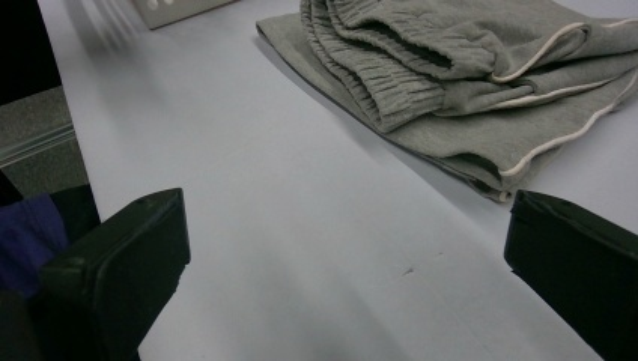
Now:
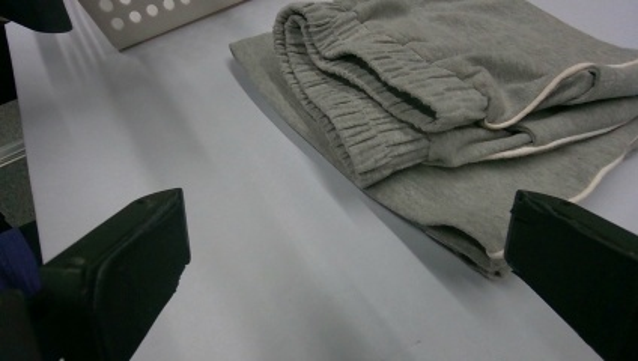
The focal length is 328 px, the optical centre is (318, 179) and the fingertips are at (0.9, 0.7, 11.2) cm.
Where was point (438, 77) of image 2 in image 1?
[451, 38]
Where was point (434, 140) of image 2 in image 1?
[448, 89]
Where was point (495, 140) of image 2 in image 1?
[500, 92]
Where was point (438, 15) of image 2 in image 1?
out of view
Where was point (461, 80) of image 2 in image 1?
[470, 41]
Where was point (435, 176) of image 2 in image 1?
[449, 124]
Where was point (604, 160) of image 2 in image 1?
[597, 105]
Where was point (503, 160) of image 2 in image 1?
[508, 109]
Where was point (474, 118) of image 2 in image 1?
[484, 69]
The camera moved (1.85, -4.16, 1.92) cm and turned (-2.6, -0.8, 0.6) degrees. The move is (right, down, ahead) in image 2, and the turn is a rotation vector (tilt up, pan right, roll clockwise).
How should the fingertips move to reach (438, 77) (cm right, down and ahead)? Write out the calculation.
Match in image 1: (451, 38)
Lens distortion: small
Without the rotation = (451, 38) rotated by (2.6, 0.8, -0.6) degrees = (458, 18)
Parallax in y = 18 - 77 = -59 px
Pixels from centre = 18 - 179 = -161 px
Depth = (focal length * move down - pixels from centre * move ahead) / parallax = (328 * (-4.16) - (-161) * 1.92) / (-59) = (-1364.48 - (-309.12)) / (-59) = -1055.36 / (-59) = 17.9 cm
Right of the camera = (x - centre x) * depth / focal length = (438 - 318) * 17.9 / 328 = 6.5 cm
Down from the camera = (y - centre y) * depth / focal length = (77 - 179) * 17.9 / 328 = -5.6 cm
Offset = (right, down, depth) - fingertips = (6.5, -5.6, 17.9) - (0.9, 0.7, 11.2) = (5.6, -6.3, 6.7) cm
Between the fingers? no
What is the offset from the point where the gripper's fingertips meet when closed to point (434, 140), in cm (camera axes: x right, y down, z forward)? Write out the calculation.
Match in image 1: (448, 89)
Lens distortion: small
Without the rotation = (448, 89) rotated by (2.6, 0.8, -0.6) degrees = (454, 71)
Parallax in y = 71 - 140 = -69 px
Pixels from centre = 71 - 179 = -108 px
Depth = (focal length * move down - pixels from centre * move ahead) / parallax = (328 * (-4.16) - (-108) * 1.92) / (-69) = (-1364.48 - (-207.36)) / (-69) = -1157.12 / (-69) = 16.8 cm
Right of the camera = (x - centre x) * depth / focal length = (434 - 318) * 16.8 / 328 = 5.9 cm
Down from the camera = (y - centre y) * depth / focal length = (140 - 179) * 16.8 / 328 = -2.0 cm
Offset = (right, down, depth) - fingertips = (5.9, -2.0, 16.8) - (0.9, 0.7, 11.2) = (5.0, -2.7, 5.6) cm
Between the fingers? no
